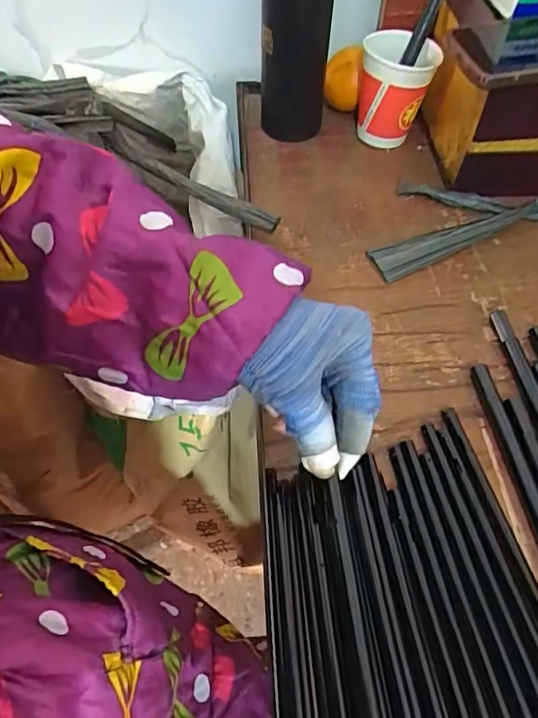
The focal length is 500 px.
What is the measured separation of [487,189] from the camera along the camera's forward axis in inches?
18.36

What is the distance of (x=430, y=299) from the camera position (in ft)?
1.354

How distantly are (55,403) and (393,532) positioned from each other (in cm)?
36.0

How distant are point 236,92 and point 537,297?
40.2 cm

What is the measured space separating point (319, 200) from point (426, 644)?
372 millimetres

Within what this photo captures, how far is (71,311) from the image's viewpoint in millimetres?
259

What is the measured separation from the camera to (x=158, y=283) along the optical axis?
25.3 cm

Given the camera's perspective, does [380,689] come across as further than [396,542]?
No

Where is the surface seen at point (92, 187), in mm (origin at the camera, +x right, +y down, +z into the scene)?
(-95, -92, 266)

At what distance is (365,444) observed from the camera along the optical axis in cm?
26.7

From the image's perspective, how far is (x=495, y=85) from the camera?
1.270ft

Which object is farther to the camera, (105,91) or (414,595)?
(105,91)

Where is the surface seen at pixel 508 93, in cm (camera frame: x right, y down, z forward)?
(19.1, -21.2, 39.6)

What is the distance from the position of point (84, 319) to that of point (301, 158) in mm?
332

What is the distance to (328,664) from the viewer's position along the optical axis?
261mm

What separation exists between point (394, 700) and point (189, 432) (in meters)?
0.340

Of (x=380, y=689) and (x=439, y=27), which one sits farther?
(x=439, y=27)

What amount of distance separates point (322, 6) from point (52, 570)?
1.710 feet

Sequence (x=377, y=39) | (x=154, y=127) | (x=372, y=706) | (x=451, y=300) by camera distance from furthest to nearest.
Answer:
(x=154, y=127) → (x=377, y=39) → (x=451, y=300) → (x=372, y=706)

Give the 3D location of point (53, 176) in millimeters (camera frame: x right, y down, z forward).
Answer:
(-112, -95, 258)

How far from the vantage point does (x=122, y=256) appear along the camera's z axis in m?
0.246

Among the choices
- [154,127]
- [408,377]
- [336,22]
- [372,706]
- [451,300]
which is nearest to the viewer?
[372,706]

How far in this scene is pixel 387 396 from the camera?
358 millimetres
